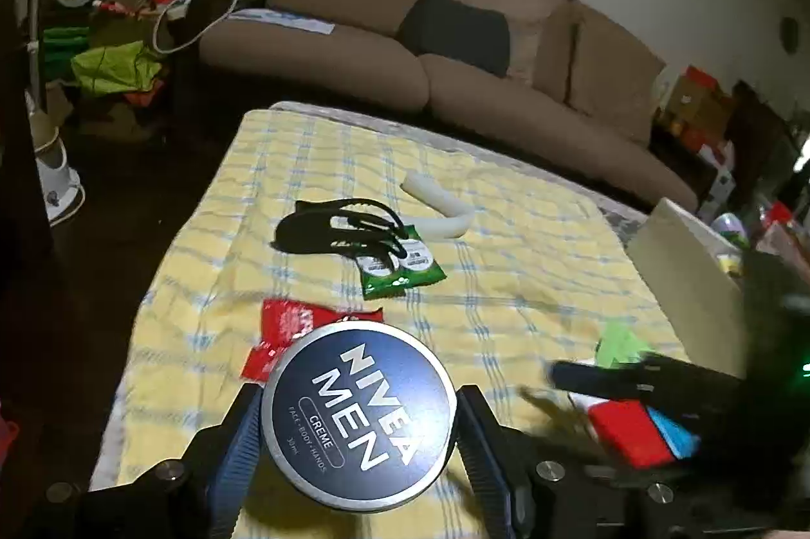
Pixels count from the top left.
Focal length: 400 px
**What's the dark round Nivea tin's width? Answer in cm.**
5.2 cm

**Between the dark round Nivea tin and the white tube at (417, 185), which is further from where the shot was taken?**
the white tube

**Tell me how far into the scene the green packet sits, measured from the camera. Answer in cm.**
28.8 cm

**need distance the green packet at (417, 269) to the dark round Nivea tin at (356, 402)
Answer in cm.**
19.4 cm

